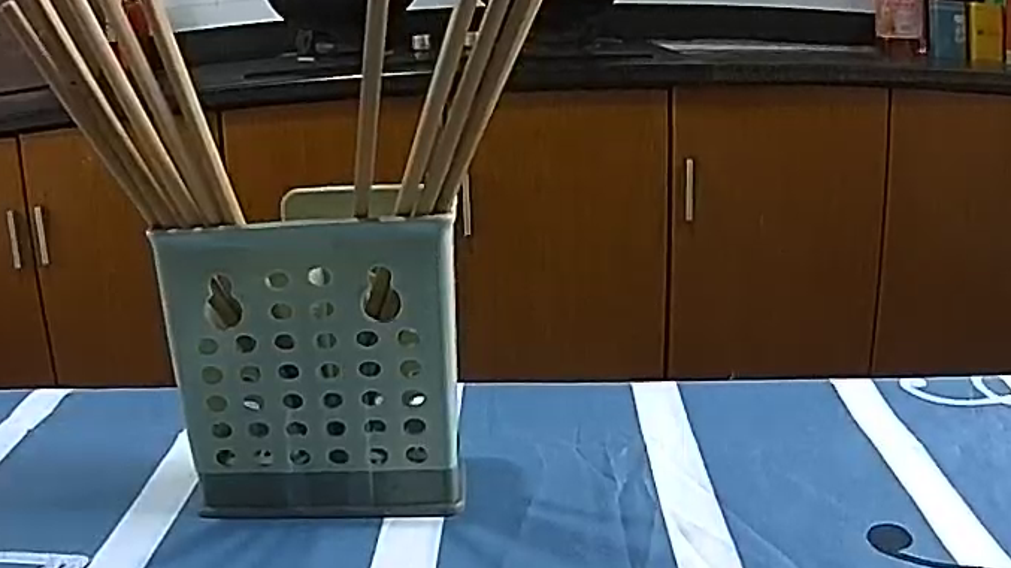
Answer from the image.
Q1. How broad is the basket? A rough figure will do. Tell me briefly.
A1. The basket: about 13 cm.

Q2. What is the distance between the camera and the pale chopstick @ x=409, y=180? A rough figure will do. Tell me briefly.
A2. 36 cm or so.

